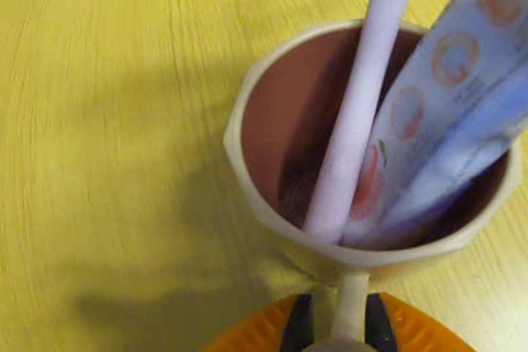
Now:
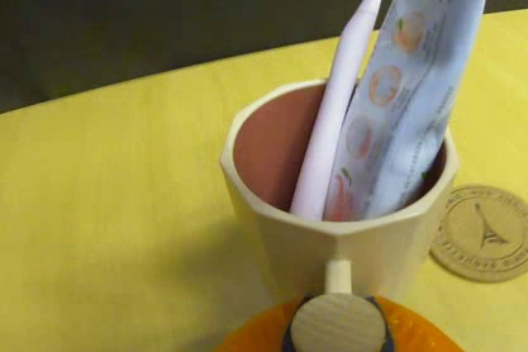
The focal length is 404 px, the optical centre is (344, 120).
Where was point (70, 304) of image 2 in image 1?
[165, 178]
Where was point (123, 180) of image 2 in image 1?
[212, 18]
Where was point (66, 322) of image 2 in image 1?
[162, 203]
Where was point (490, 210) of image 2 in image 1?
out of view
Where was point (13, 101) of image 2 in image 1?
out of view
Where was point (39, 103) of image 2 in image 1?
out of view
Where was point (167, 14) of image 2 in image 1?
out of view
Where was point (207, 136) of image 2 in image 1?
out of view
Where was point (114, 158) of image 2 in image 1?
out of view
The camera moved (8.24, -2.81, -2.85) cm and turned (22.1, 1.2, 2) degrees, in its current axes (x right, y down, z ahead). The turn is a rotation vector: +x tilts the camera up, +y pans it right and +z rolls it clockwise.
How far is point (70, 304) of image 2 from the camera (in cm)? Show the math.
Same point in image 1: (165, 178)
Lens distortion: too large to triangulate
Depth ≈ 18.9 cm
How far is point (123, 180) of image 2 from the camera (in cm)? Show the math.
Same point in image 1: (212, 18)
Lens distortion: too large to triangulate
Depth ≈ 28.4 cm
